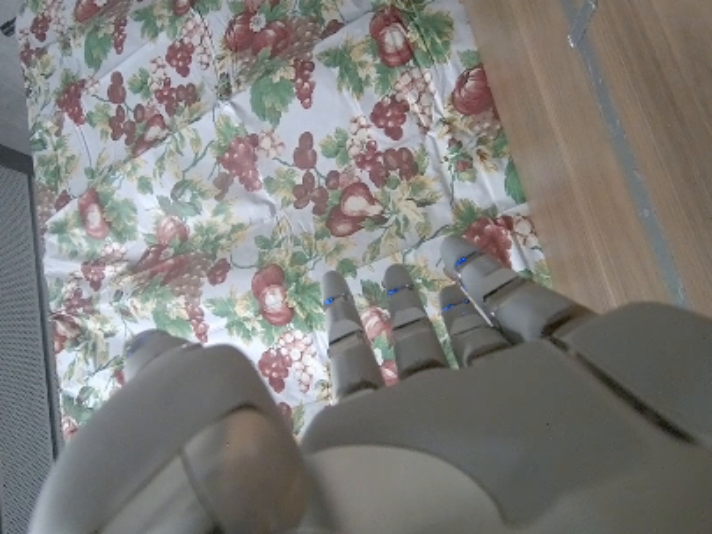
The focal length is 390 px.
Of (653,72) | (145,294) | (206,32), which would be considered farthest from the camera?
(206,32)

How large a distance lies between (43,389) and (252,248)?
4.170 ft

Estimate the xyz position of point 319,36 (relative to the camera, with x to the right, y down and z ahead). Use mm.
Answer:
(-64, -350, 653)

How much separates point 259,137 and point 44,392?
1.34 meters

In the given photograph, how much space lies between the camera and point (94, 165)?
2.407 ft

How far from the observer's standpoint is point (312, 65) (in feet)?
2.10

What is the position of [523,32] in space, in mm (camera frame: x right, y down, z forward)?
(160, -210, 408)

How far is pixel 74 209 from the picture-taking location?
2.333 feet

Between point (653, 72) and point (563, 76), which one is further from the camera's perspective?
point (563, 76)

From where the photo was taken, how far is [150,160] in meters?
0.68

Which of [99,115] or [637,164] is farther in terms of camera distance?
[99,115]

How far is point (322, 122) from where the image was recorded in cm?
64.4

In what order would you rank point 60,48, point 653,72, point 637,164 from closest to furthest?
point 653,72, point 637,164, point 60,48

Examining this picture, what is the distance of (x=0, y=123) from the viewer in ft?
4.18

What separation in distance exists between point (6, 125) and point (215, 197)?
1226 millimetres

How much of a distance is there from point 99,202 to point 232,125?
0.984 ft

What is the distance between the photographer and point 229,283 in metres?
0.61

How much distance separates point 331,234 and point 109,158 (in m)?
0.48

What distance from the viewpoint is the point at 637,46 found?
0.24m

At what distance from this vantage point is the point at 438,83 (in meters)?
0.61

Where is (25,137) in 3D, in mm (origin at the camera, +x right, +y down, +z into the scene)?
(-1255, -451, 1371)

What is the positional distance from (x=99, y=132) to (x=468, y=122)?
0.69 m
